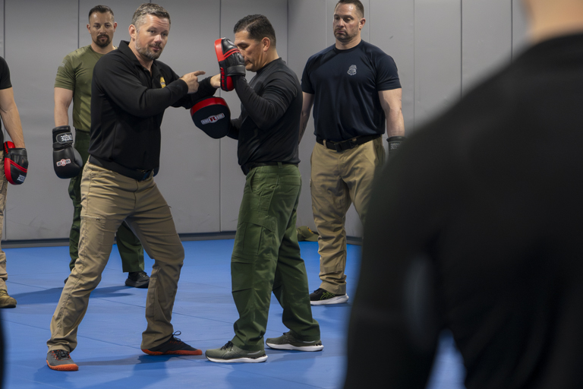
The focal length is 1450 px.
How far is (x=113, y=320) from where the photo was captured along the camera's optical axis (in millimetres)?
10941

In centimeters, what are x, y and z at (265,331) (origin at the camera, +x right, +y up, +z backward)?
(-18, -93, -986)

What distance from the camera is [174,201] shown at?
54.7 feet

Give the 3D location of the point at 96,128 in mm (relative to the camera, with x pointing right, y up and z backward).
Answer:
(-1203, 410, -8960)

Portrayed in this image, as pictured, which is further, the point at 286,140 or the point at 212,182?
the point at 212,182

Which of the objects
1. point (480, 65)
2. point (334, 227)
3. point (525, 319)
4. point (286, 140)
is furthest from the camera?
point (480, 65)

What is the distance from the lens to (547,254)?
1.72 m

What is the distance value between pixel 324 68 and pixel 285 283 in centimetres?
237

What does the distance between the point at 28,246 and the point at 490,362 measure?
14652mm

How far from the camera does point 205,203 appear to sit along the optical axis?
16.9 meters

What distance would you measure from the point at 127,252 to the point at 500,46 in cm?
458

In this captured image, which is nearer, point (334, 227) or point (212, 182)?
point (334, 227)

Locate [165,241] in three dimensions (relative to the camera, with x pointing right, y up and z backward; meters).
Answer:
(-0.80, -0.30, -9.18)

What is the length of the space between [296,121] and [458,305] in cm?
753

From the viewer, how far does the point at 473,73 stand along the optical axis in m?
15.2

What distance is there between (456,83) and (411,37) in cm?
81

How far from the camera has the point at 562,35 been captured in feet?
5.93

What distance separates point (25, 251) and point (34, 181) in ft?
2.68

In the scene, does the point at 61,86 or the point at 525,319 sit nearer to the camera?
the point at 525,319

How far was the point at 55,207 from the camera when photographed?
1618cm

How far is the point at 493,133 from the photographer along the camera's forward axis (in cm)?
174

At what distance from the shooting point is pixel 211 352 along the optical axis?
9.30 m

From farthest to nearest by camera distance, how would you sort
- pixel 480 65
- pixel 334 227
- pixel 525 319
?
pixel 480 65, pixel 334 227, pixel 525 319
